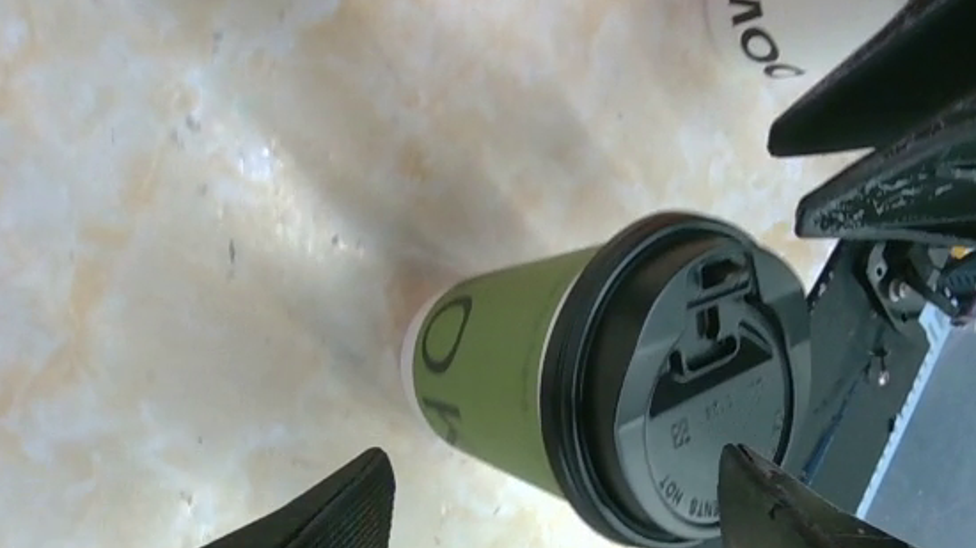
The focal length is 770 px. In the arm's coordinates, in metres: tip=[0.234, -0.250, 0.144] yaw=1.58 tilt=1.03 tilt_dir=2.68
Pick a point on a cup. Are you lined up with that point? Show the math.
Cup: at (607, 360)
Where the gripper would land if lowered straight down: (315, 421)
Gap right in the image ≈ 0.027 m
Gap up in the image ≈ 0.021 m
Image right, in the arm's axes = (cos(yaw), sin(yaw)) = (cos(1.58), sin(1.58)) = (-0.009, 1.000)
Image up, in the arm's axes = (-sin(yaw), cos(yaw)) = (-1.000, -0.009)
Move = gap right × image right + gap up × image up = 0.027 × (-0.009, 1.000) + 0.021 × (-1.000, -0.009) = (-0.021, 0.027) m
Goal = tip + move = (0.234, -0.250) + (-0.021, 0.027) = (0.213, -0.223) m
Length of the move = √((-0.021)² + 0.027²) = 0.034 m
Lined up (within 0.02 m)? 0.034 ≥ 0.02, so no
